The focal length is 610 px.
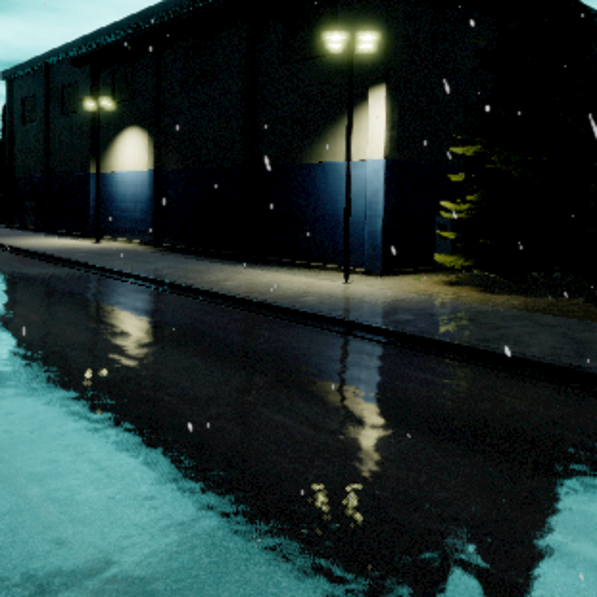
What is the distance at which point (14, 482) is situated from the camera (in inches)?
301

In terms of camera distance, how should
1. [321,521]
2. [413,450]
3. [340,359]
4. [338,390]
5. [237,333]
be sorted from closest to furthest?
1. [321,521]
2. [413,450]
3. [338,390]
4. [340,359]
5. [237,333]

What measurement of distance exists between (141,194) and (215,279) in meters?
21.9

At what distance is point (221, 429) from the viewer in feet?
30.9

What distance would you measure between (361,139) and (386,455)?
21.5 m

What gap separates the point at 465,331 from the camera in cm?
1539

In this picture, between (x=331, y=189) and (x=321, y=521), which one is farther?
(x=331, y=189)

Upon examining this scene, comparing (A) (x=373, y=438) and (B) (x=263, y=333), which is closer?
(A) (x=373, y=438)

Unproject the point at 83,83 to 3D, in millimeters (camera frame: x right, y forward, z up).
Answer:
(-17764, 49223, 17929)

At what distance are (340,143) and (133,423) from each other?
71.5ft

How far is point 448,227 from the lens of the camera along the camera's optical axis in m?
31.2

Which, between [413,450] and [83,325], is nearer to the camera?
[413,450]

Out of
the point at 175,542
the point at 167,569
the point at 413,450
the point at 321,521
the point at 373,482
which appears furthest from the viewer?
the point at 413,450

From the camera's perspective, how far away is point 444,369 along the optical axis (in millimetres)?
12886

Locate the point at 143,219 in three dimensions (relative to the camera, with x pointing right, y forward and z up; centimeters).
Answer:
(-1106, 4353, 579)

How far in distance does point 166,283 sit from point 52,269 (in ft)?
27.1

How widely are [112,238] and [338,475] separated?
136 feet

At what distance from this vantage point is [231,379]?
1196cm

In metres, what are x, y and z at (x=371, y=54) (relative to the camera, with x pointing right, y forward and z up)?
(3.26, 26.18, 10.90)

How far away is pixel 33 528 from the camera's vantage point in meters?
6.64

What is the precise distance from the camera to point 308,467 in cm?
818

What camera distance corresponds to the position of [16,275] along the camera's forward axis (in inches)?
1032

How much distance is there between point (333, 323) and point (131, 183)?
31.9 meters
